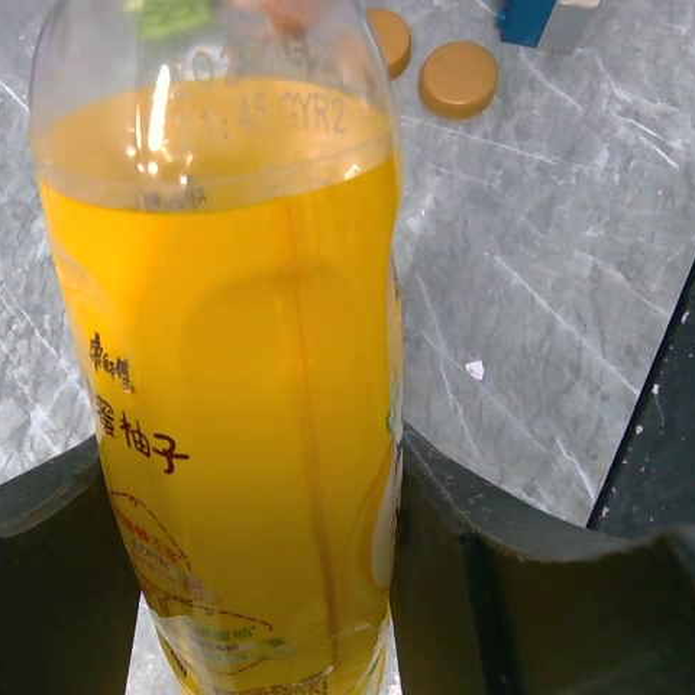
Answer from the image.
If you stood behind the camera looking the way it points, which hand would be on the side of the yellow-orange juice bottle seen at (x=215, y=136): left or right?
Left.
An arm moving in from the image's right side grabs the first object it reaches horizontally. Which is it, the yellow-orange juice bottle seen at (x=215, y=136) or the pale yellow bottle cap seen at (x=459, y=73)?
The pale yellow bottle cap.
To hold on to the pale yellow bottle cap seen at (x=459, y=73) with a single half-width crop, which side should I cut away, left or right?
Left.
